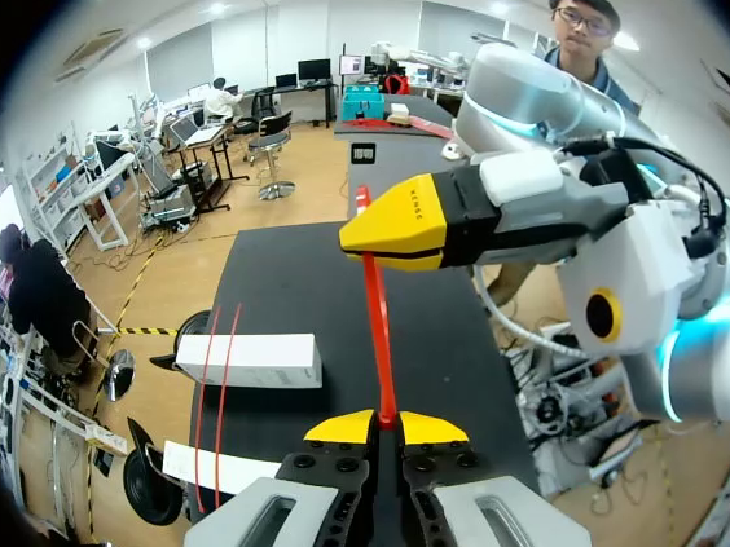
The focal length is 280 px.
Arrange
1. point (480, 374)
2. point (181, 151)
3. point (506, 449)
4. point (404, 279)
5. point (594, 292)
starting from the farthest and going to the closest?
point (181, 151)
point (404, 279)
point (480, 374)
point (506, 449)
point (594, 292)

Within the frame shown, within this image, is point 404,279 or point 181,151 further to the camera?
point 181,151

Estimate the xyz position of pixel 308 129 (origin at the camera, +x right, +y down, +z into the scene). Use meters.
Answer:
(-0.954, -2.347, 3.981)

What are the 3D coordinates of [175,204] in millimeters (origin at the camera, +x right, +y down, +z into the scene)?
(-1793, -675, 2077)

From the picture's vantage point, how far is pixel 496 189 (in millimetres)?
89

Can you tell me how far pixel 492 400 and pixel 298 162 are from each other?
3223 mm

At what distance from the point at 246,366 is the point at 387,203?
416 mm

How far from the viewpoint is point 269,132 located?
1.90 meters

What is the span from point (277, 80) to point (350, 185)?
3.38 metres

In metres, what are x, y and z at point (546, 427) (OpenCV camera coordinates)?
(0.796, 0.675, 0.873)

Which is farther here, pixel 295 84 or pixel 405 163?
pixel 295 84

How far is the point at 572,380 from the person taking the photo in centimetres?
94.8

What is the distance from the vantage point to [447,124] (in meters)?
1.76

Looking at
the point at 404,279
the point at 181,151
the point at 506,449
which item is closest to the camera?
the point at 506,449

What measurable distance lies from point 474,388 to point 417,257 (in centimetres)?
48.5

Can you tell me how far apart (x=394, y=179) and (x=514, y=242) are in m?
1.78

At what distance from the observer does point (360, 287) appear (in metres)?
0.68

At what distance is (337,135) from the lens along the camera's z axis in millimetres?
1550

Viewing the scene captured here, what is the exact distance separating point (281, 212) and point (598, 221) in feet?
8.00

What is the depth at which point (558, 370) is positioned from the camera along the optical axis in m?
0.93

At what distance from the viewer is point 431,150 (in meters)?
1.63

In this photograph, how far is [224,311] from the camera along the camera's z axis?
0.63 m

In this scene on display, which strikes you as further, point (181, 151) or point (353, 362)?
point (181, 151)
